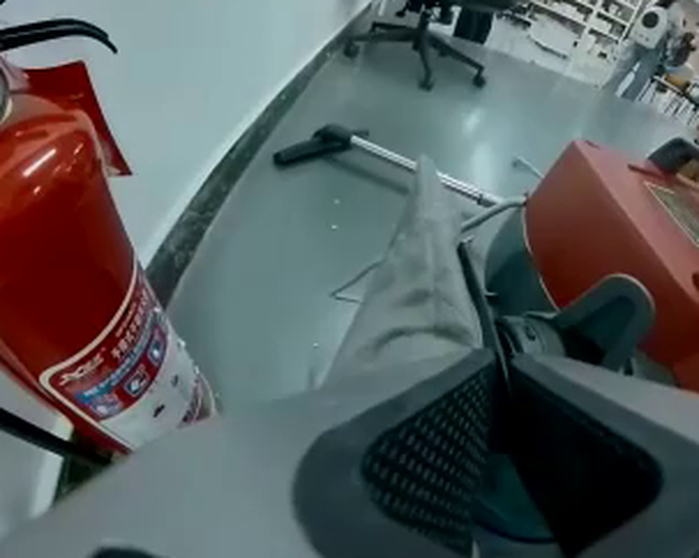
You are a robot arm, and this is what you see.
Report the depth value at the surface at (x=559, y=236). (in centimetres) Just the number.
16.3
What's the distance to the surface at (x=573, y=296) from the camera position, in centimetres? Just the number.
14.9
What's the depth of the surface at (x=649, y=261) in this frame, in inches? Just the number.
4.3
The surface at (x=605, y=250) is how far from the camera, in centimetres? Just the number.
13.1
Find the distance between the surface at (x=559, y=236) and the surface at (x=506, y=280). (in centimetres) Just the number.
5.4
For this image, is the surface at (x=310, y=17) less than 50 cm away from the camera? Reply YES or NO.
NO
